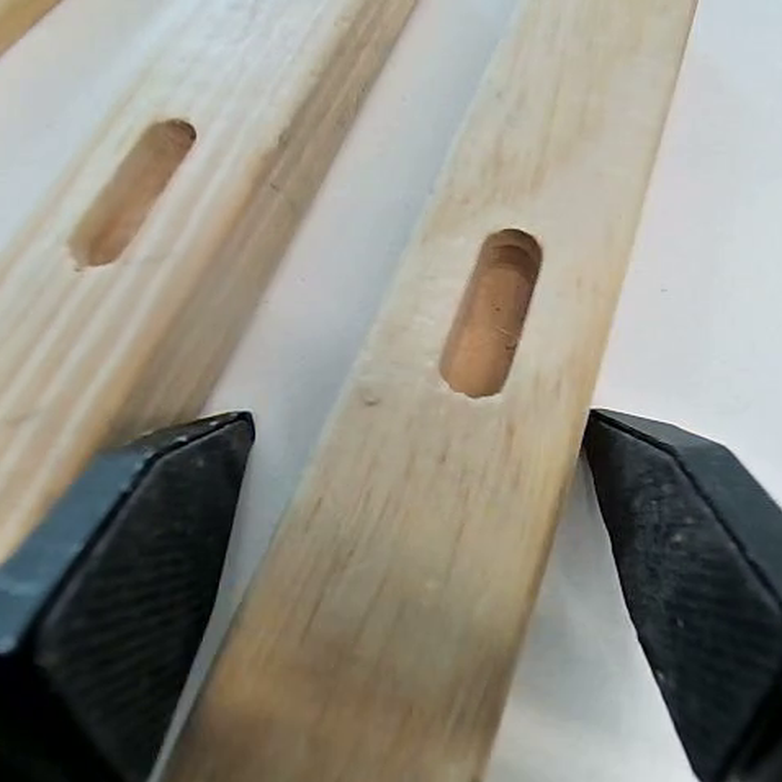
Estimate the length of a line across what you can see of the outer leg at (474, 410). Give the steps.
Real size ≈ 3.9 cm
Opposite edges: (359, 359), (576, 456)
Size in pixels = √((576 - 359)² + (456 - 359)²) = 238 px
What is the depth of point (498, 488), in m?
0.076
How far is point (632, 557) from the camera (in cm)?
8.0
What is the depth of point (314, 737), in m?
0.066
